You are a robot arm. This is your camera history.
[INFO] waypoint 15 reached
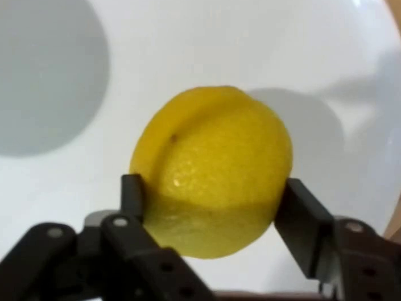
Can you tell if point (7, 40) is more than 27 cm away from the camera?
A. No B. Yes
A

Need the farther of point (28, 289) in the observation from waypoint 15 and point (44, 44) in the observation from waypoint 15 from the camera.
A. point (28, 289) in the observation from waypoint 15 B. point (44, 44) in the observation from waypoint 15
B

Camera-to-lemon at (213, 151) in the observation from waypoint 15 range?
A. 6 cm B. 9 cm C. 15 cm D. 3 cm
C

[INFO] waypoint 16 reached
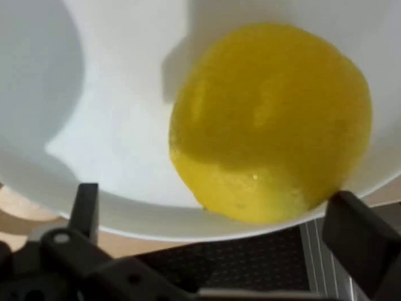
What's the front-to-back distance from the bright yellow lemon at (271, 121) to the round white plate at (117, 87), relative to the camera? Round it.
4 cm.

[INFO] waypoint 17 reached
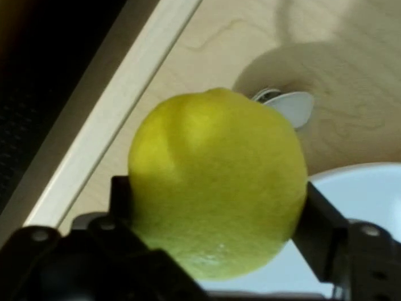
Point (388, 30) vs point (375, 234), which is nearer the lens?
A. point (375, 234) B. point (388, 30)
A

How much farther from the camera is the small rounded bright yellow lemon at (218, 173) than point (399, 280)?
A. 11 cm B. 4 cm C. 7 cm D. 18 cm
B

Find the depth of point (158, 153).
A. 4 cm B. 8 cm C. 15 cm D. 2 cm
C

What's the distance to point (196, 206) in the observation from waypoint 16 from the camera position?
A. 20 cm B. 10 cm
A

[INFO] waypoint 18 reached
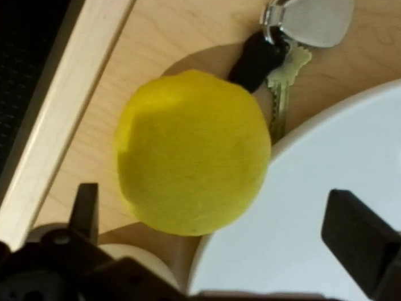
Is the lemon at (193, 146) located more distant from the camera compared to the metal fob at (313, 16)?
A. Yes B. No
B

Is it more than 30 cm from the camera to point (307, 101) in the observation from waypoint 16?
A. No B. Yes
A

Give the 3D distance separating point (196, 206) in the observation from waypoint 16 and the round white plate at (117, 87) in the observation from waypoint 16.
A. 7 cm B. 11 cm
A

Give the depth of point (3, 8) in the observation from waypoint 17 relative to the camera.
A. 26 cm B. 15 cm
A

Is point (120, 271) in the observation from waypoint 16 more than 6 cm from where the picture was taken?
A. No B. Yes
B

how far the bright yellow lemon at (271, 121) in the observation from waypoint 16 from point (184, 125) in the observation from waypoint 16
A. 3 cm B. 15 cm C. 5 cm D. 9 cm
A

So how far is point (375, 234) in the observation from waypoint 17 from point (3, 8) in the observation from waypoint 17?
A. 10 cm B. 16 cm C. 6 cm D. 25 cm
D

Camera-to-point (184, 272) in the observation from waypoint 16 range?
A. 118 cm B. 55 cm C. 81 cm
A

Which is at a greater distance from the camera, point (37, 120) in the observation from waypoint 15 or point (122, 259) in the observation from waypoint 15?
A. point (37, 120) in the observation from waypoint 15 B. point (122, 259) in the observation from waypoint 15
A

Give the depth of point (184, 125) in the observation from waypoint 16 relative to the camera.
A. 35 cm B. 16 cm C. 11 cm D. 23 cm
B

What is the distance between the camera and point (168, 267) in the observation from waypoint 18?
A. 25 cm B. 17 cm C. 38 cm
A

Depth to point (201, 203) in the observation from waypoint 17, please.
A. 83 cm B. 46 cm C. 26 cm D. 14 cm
D

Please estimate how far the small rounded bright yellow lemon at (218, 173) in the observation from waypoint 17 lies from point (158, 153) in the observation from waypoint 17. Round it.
2 cm.

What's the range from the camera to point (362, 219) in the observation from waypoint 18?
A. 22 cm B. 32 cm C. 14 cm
C

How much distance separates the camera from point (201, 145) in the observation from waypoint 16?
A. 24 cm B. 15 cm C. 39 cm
B

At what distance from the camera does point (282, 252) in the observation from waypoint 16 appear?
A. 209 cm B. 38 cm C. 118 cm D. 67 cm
C

